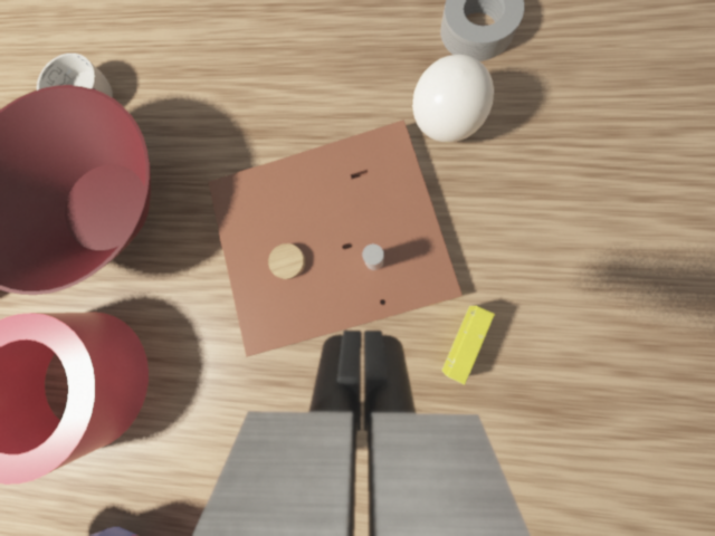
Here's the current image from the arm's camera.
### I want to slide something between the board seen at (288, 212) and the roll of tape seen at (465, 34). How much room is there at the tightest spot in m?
Approx. 0.08 m

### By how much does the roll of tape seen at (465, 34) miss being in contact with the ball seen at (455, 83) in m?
Approx. 0.03 m

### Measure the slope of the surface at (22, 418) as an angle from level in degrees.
Approx. 90 deg

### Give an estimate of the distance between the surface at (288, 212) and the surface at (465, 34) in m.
Approx. 0.20 m

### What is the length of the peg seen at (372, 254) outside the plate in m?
Approx. 0.03 m

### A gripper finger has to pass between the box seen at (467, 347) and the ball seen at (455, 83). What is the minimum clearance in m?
Approx. 0.12 m

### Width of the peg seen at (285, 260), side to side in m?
Approx. 0.03 m

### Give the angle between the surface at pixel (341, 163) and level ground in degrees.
Approx. 0 deg

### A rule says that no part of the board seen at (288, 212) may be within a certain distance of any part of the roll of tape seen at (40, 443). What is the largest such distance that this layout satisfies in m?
Approx. 0.09 m

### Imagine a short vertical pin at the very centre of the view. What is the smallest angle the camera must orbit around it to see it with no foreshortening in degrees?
Approx. 81 deg

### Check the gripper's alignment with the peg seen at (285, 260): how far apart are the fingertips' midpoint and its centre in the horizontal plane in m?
Approx. 0.09 m

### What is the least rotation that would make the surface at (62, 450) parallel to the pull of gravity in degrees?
Approx. 89 deg

